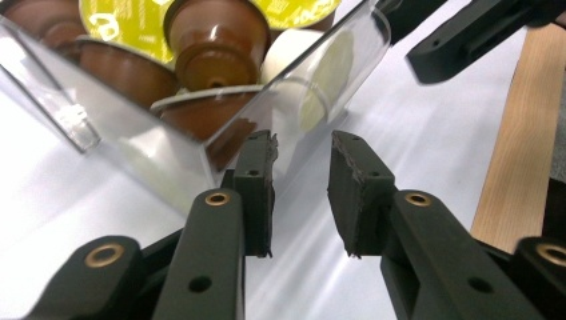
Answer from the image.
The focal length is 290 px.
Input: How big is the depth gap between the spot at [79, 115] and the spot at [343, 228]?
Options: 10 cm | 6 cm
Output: 10 cm
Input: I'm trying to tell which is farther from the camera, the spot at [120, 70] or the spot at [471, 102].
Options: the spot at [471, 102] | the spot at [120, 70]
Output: the spot at [471, 102]
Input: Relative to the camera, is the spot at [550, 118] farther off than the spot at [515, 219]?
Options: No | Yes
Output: Yes
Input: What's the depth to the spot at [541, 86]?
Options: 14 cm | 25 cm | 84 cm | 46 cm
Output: 25 cm
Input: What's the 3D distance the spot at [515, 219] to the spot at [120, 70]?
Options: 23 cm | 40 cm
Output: 23 cm
